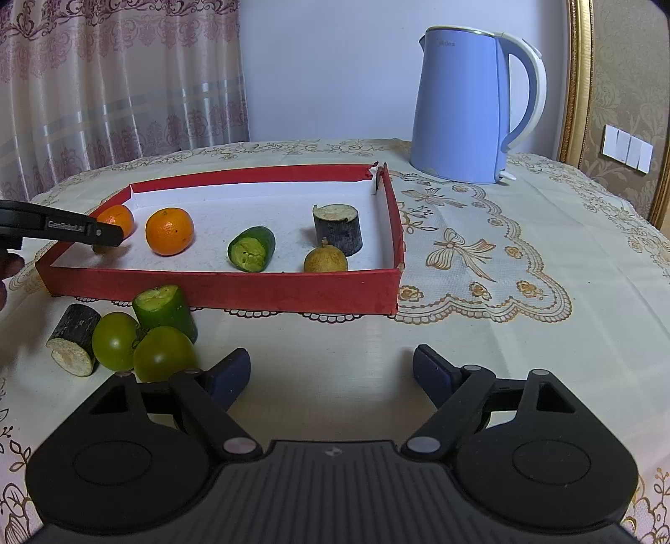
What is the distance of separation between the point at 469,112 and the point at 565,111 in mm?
541

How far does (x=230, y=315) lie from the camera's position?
0.625ft

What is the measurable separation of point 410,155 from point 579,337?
0.381 meters

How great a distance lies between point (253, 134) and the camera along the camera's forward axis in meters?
1.253

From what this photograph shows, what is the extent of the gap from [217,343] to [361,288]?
3.53 inches

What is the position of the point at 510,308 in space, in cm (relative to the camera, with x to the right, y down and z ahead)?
(12.3, 2.1, 19.0)

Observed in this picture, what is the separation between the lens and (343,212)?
23.3 cm

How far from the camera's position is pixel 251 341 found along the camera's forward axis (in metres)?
0.174

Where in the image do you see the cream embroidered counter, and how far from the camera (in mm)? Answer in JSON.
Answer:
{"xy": [524, 335], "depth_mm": 169}

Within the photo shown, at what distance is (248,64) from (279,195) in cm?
112.6

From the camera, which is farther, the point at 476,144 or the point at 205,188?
the point at 476,144

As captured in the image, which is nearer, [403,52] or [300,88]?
[403,52]

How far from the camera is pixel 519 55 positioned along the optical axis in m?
0.274

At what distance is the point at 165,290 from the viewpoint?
0.163m

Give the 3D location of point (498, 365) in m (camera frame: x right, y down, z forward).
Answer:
(0.093, 0.049, 0.151)

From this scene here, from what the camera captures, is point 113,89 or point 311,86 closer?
point 113,89

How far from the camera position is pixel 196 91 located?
100.2 cm

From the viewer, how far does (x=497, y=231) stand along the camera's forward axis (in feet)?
0.901
